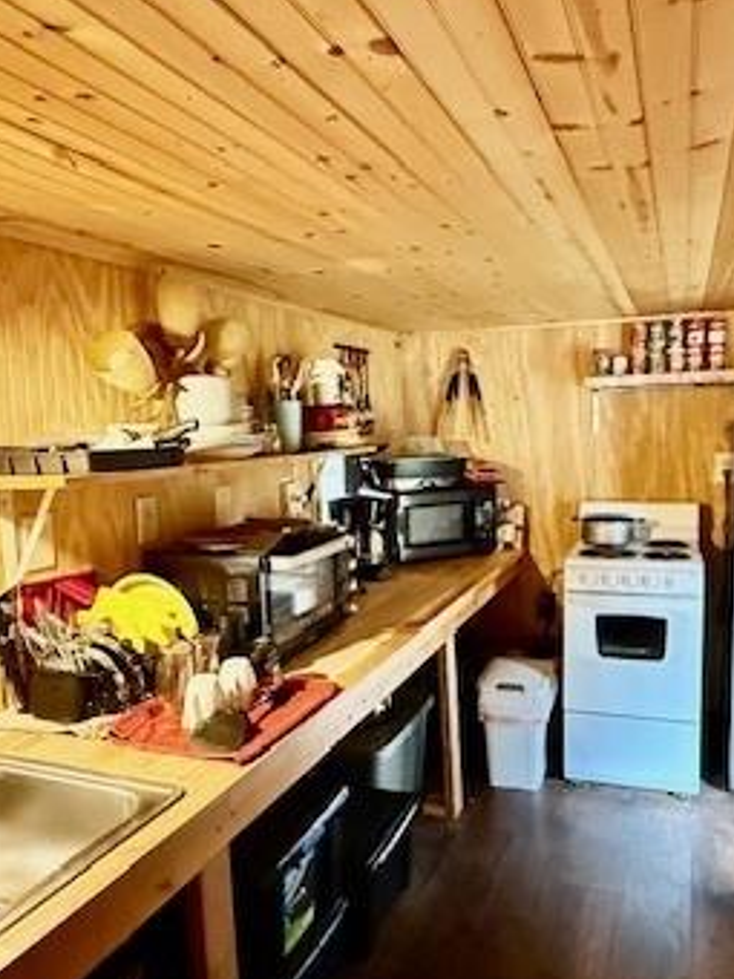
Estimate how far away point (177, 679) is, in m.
1.810
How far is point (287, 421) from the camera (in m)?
2.494
